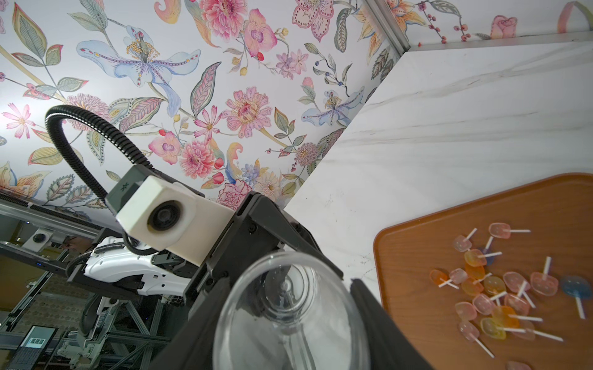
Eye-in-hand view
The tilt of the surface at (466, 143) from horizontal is 0 degrees.
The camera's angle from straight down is 59 degrees.
